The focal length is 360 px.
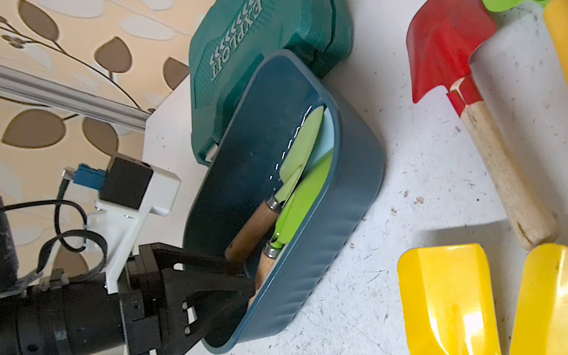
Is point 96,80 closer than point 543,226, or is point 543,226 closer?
point 543,226

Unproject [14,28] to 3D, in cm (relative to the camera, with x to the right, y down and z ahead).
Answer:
(-40.1, -20.9, 71.8)

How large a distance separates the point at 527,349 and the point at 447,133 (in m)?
0.144

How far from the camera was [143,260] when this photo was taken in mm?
318

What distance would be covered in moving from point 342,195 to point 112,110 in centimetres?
76.2

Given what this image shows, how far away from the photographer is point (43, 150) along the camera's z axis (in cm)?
85.4

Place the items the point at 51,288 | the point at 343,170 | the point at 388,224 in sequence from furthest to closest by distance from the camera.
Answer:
the point at 51,288 → the point at 388,224 → the point at 343,170

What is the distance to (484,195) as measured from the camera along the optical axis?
0.213m

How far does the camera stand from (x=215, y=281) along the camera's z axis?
322 millimetres

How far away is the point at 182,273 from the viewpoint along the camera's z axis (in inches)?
12.28

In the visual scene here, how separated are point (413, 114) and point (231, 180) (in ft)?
0.684

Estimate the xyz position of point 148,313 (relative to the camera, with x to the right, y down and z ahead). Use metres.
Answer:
(-0.097, 0.097, 0.298)

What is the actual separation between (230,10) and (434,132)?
0.297 m

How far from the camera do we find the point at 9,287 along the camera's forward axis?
29.4cm

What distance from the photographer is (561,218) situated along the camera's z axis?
0.562ft

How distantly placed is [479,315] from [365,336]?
4.40 inches

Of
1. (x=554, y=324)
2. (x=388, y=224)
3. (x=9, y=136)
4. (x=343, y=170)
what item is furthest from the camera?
(x=9, y=136)

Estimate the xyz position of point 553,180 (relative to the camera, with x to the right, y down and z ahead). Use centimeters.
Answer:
(15.4, 0.0, 17.9)

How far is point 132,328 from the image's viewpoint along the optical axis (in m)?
0.291

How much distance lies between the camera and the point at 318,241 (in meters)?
0.281

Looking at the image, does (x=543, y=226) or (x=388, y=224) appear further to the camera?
(x=388, y=224)

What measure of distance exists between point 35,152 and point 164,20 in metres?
0.388
